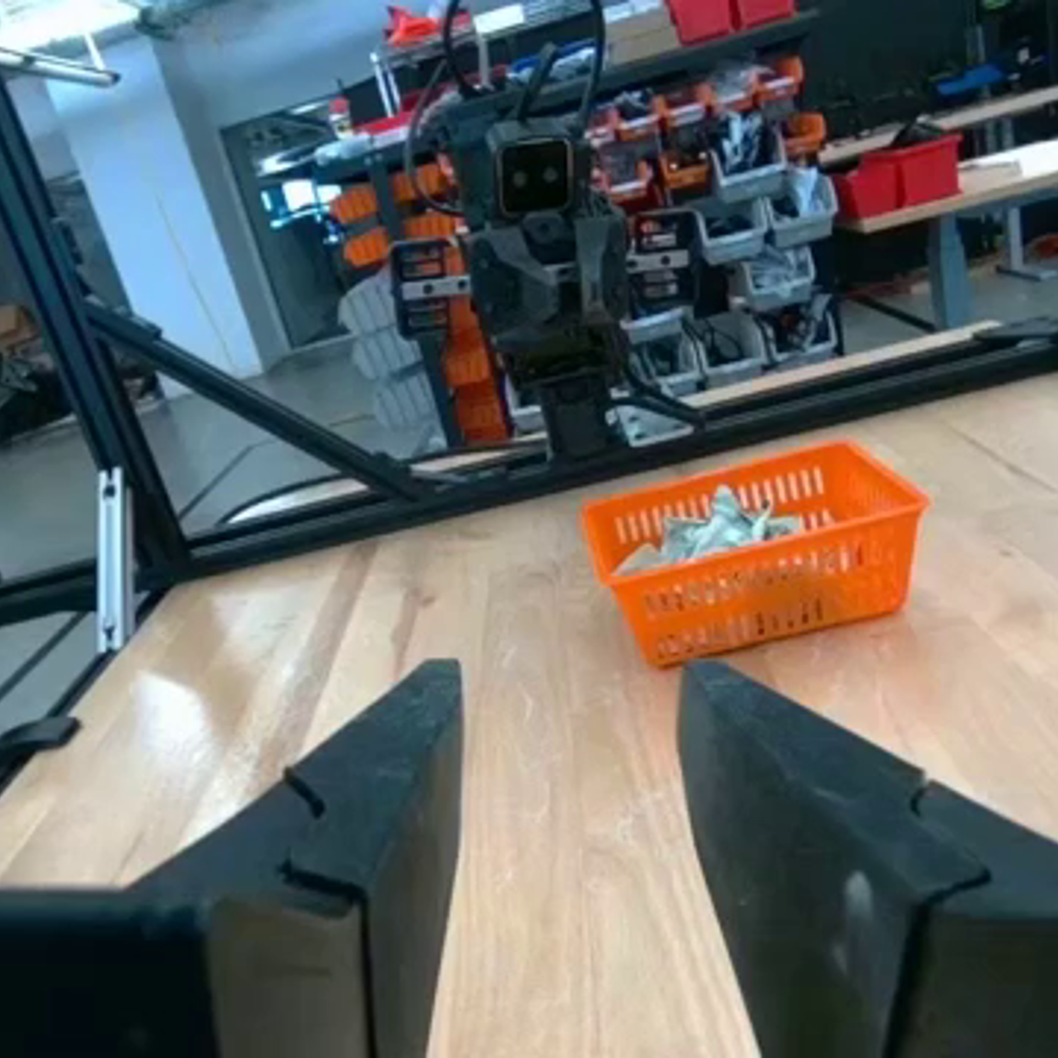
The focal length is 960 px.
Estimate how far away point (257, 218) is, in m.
5.024
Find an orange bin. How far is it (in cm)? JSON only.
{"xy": [806, 583], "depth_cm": 43.7}
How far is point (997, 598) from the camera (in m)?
0.442
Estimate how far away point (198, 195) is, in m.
4.988
